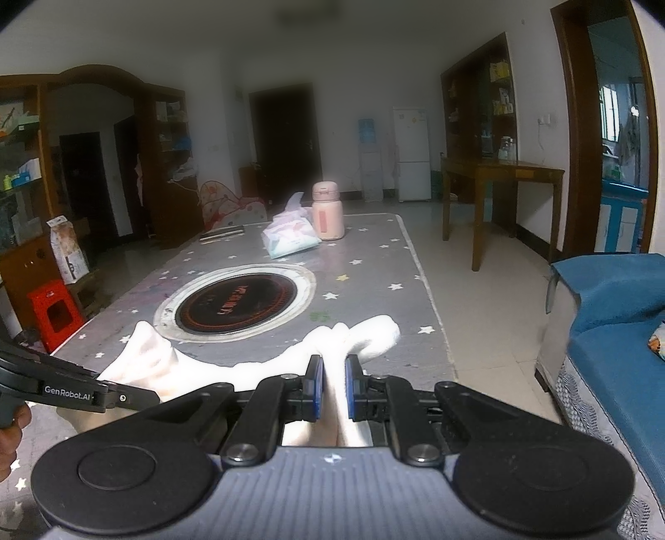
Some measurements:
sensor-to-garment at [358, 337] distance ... 16 centimetres
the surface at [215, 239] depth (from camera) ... 97 centimetres
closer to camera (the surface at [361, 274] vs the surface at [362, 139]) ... the surface at [361, 274]
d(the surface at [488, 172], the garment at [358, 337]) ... 206 centimetres
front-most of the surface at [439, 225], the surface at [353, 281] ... the surface at [353, 281]
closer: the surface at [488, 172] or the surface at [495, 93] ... the surface at [488, 172]
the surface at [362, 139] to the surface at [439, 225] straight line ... 208 centimetres
